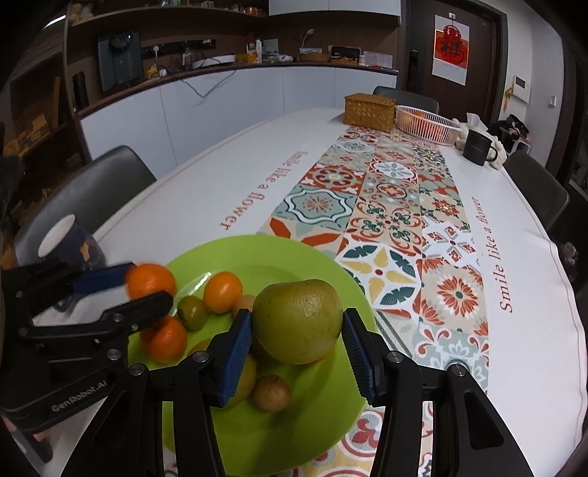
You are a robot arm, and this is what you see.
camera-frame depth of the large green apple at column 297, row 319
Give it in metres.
That's 0.10m.
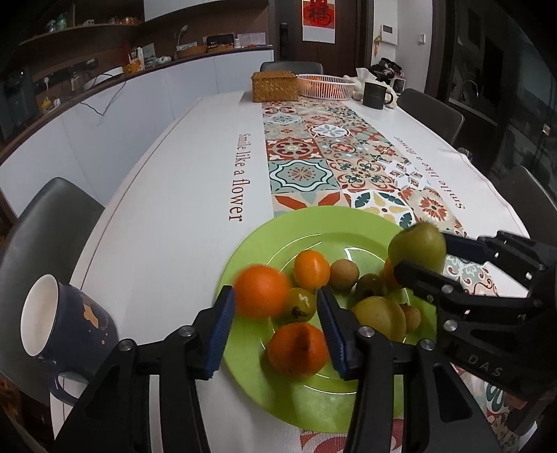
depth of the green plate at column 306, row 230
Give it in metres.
That's 0.22m.
